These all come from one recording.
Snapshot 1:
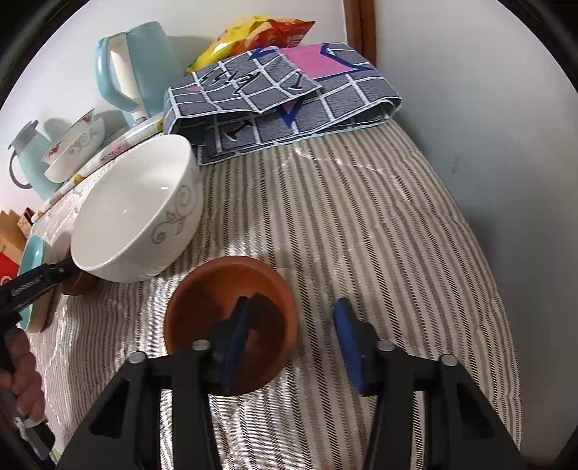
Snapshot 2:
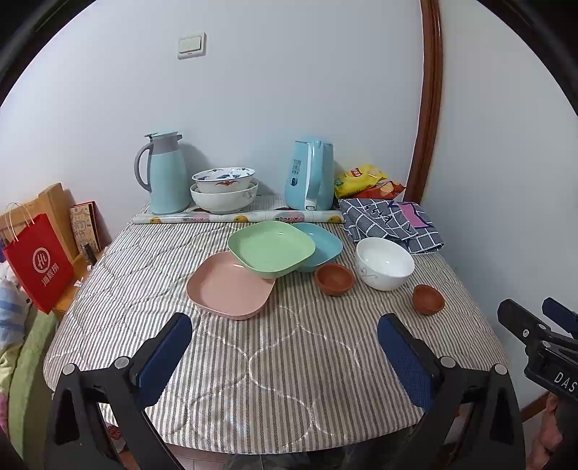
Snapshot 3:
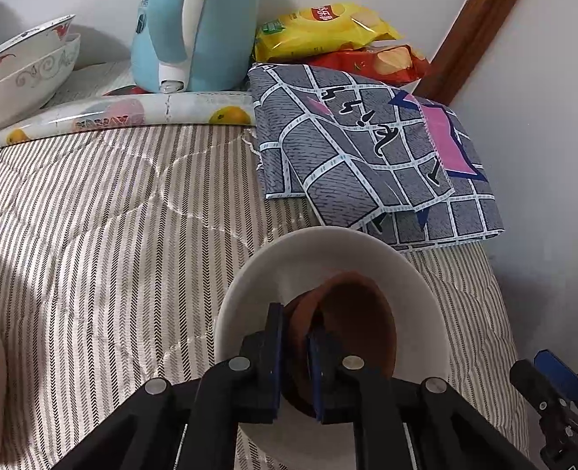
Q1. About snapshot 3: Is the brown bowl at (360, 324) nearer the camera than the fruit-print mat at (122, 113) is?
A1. yes

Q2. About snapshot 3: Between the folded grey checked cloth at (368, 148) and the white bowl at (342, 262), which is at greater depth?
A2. folded grey checked cloth

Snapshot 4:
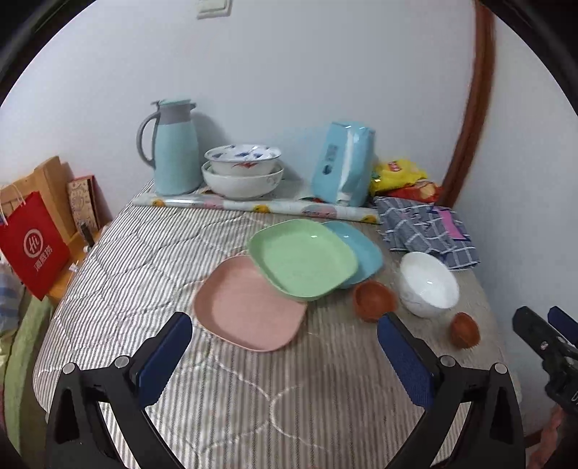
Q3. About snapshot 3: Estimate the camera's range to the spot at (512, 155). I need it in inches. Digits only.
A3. 12.1

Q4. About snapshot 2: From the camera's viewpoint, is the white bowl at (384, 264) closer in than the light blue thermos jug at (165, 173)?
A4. yes

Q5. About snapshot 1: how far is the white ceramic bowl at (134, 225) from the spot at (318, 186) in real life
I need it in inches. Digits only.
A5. 6.5

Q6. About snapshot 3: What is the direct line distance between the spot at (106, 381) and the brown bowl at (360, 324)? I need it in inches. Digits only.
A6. 6.0

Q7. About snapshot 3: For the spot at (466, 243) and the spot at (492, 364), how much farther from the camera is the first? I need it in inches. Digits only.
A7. 3.0

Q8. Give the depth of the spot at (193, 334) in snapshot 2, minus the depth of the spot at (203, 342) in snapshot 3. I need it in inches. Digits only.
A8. 6.0

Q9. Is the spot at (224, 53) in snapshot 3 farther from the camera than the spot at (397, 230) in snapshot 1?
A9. yes

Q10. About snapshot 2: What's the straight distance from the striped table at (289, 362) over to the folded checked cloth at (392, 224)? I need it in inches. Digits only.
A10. 17.3

